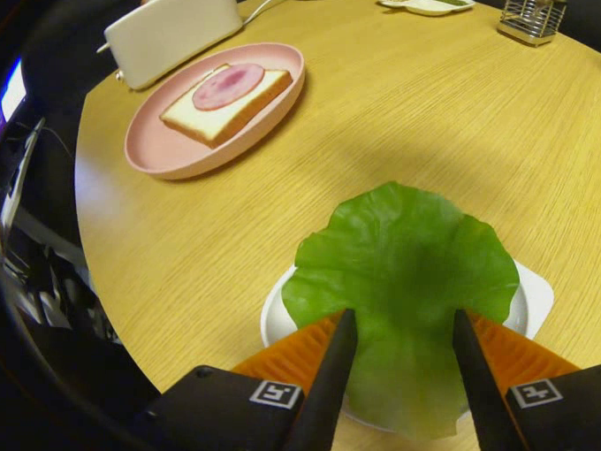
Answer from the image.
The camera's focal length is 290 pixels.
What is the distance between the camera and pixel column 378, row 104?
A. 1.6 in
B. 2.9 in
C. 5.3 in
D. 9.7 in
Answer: D.
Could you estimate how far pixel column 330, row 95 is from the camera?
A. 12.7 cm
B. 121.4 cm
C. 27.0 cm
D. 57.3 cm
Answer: C.
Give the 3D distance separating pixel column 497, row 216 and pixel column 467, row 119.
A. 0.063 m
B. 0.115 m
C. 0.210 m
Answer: B.
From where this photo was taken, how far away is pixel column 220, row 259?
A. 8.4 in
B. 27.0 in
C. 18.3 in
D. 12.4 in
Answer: A.
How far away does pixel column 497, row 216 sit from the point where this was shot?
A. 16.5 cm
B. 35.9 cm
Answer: A.
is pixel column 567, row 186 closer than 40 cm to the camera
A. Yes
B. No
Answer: A.
